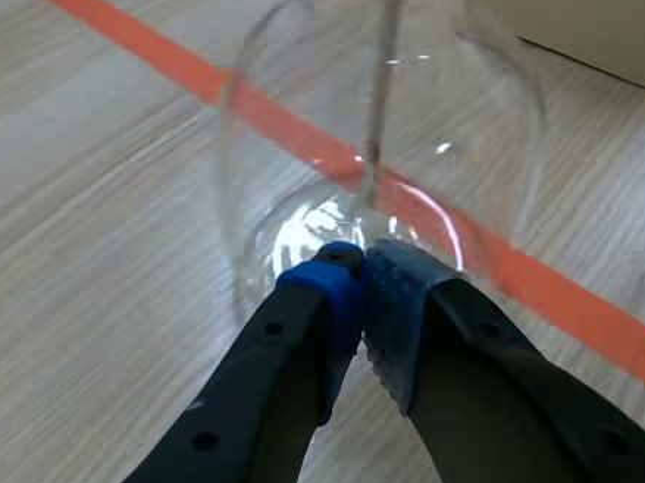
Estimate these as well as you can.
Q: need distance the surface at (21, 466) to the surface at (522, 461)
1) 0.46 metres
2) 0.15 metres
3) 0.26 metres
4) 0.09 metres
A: 2) 0.15 metres
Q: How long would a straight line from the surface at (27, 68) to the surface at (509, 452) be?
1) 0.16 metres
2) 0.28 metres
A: 2) 0.28 metres
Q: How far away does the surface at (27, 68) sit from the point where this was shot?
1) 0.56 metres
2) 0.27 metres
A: 2) 0.27 metres
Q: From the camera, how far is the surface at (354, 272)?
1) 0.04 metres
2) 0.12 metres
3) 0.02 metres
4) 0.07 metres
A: 2) 0.12 metres
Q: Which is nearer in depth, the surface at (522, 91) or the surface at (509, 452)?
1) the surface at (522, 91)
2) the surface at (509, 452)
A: 2) the surface at (509, 452)
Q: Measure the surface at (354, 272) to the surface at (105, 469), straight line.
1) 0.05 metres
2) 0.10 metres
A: 2) 0.10 metres
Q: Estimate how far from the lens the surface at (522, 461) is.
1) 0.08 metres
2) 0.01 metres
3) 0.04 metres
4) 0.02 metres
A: 1) 0.08 metres
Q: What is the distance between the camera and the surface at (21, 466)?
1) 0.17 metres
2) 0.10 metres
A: 1) 0.17 metres
